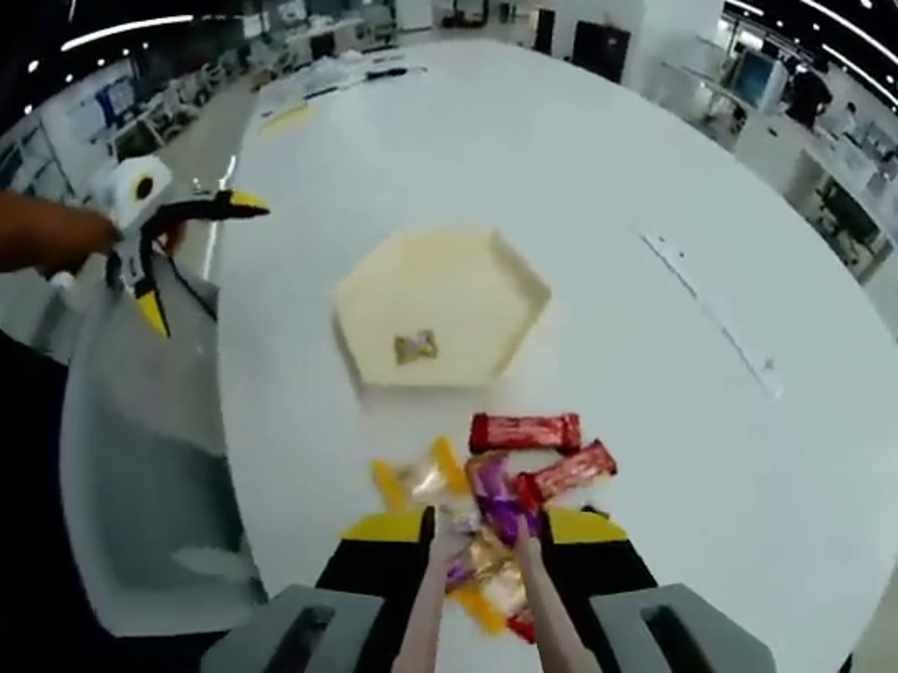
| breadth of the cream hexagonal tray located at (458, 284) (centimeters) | 21 |
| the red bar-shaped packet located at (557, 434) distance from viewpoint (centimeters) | 30 |
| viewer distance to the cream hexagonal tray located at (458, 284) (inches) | 15 |
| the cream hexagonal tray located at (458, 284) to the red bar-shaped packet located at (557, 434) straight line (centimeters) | 19 |
